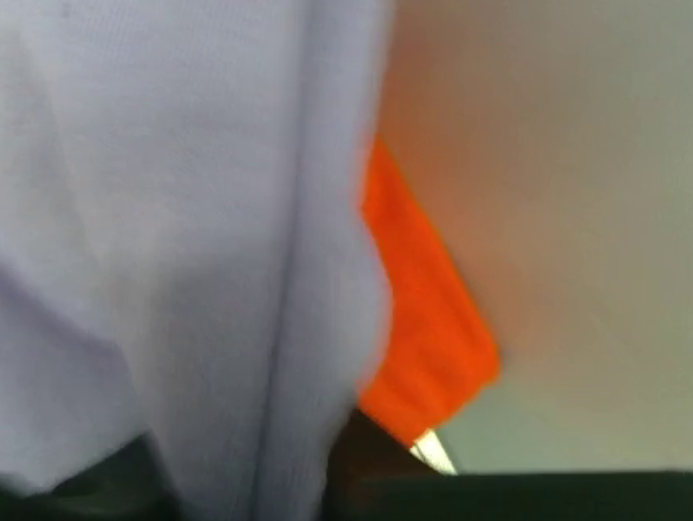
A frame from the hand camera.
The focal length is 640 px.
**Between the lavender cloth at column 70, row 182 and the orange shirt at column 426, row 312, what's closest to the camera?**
That's the lavender cloth.

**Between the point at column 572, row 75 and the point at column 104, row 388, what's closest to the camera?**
That's the point at column 572, row 75.

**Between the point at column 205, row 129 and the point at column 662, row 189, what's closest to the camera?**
That's the point at column 662, row 189.

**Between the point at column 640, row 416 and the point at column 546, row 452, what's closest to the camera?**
That's the point at column 640, row 416.

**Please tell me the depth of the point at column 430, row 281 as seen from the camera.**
Close to 0.211 m.

